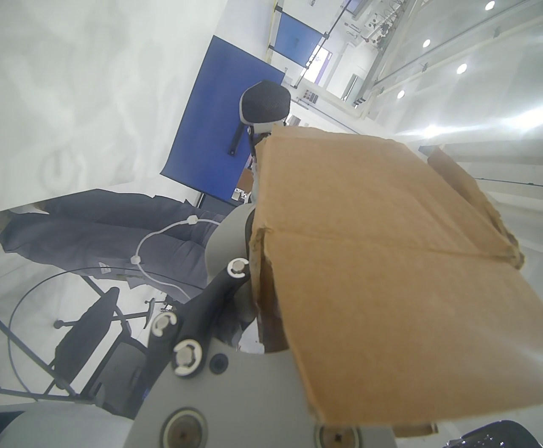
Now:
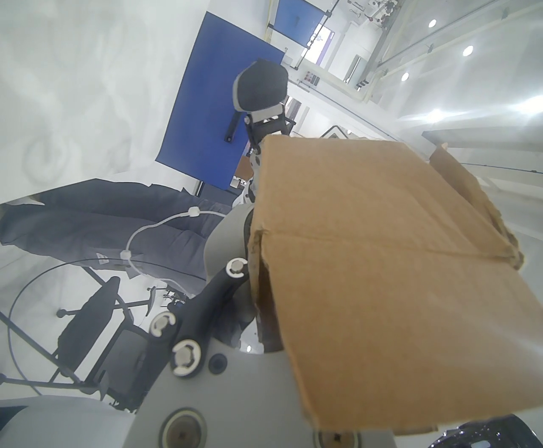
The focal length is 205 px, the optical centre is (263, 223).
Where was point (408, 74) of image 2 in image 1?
[403, 92]
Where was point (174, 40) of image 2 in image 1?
[183, 61]
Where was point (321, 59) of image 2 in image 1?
[319, 78]
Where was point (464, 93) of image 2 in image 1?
[459, 109]
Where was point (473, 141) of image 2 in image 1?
[469, 155]
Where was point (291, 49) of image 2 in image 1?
[290, 68]
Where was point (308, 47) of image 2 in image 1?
[307, 67]
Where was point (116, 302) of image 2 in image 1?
[114, 313]
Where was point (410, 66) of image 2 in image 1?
[405, 84]
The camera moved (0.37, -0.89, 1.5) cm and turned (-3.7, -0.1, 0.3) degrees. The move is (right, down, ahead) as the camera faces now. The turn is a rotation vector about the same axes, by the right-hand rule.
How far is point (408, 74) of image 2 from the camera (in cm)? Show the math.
Same point in image 1: (403, 92)
Lens distortion: too large to triangulate
Depth by eye ≈ 441.2 cm
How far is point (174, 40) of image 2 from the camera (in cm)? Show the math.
Same point in image 1: (183, 61)
Lens distortion: too large to triangulate
Depth by eye ≈ 34.7 cm
